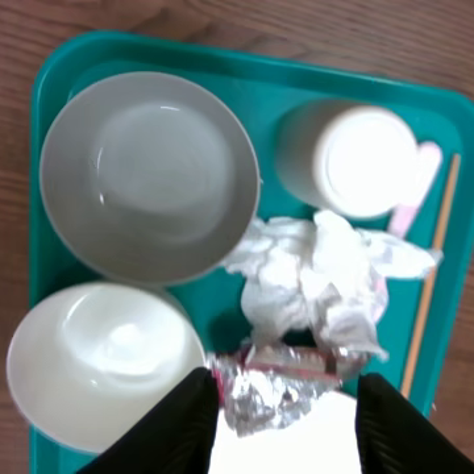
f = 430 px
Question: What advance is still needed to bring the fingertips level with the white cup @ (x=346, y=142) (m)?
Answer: 0.143m

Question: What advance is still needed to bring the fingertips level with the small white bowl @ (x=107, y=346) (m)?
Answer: 0.170m

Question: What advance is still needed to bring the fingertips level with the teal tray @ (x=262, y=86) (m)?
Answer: 0.226m

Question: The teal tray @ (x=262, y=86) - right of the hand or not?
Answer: No

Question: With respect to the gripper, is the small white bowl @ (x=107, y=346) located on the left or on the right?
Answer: Left

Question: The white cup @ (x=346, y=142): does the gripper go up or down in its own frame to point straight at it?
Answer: Up

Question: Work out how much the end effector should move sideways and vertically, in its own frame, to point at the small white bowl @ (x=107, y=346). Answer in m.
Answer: Left by 0.130m, down by 0.133m

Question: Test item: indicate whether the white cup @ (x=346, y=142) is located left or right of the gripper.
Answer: Right

